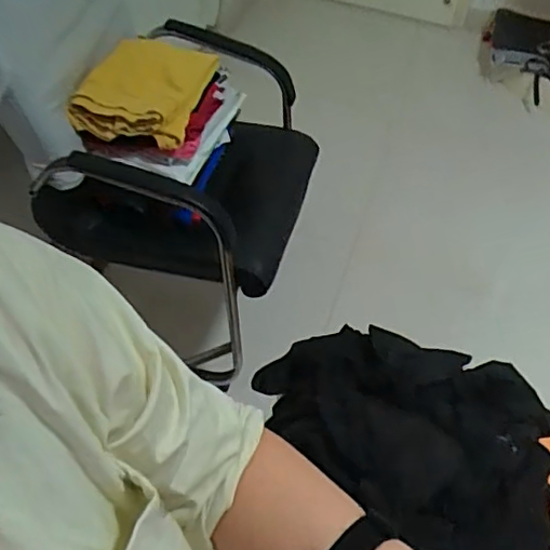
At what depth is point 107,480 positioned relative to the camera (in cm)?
27.4

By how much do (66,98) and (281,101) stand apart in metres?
0.500

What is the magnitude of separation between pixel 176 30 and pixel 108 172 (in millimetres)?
470

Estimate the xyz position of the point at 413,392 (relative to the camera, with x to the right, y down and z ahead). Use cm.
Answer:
(19.9, 17.0, 91.3)

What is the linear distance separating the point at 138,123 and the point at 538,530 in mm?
967

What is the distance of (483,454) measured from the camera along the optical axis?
2.846 ft

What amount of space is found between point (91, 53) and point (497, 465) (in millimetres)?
1089

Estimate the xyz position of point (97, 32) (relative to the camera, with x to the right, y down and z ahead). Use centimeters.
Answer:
(-36.7, -50.2, 131.9)

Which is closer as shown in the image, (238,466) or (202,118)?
(238,466)

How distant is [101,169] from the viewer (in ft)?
3.840

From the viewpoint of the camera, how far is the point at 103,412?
0.284 m

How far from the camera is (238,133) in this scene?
1622 mm

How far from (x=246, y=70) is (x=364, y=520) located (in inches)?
49.62

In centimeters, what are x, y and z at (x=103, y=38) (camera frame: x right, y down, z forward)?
(-35.7, -49.2, 132.3)

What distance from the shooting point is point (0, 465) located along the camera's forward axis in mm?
237

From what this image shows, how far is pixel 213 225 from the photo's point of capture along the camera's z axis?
118.3cm

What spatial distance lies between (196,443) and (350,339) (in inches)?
26.83

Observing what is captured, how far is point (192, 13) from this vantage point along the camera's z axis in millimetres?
2034

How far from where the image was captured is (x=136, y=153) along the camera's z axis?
1289 millimetres

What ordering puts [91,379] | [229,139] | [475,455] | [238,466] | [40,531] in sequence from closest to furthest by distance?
1. [40,531]
2. [91,379]
3. [238,466]
4. [475,455]
5. [229,139]

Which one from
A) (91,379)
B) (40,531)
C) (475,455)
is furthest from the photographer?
(475,455)

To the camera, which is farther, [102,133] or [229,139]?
[229,139]

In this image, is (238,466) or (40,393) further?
(238,466)
